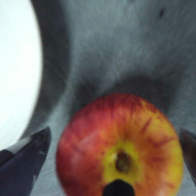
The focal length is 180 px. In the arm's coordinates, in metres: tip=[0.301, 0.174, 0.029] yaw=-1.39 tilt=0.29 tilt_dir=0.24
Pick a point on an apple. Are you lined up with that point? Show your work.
Apple: pixel (120, 147)
Going straight down, the gripper lands at: (115, 133)
Error right in the picture ≈ 0.004 m
Error up in the picture ≈ 0.004 m
Picture right, in the arm's axes = (cos(yaw), sin(yaw)) = (cos(-1.39), sin(-1.39)) = (0.180, -0.984)
Picture up, in the arm's axes = (-sin(yaw), cos(yaw)) = (0.984, 0.180)
Move = error right · picture right + error up · picture up = 0.004 · (0.180, -0.984) + 0.004 · (0.984, 0.180) = (0.005, -0.003) m
Target = tip + move = (0.301, 0.174) + (0.005, -0.003) = (0.306, 0.171) m
Length of the move = √(0.005² + (-0.003)²) = 0.006 m
Lined up (within 0.02 m)? 0.006 < 0.02, so yes
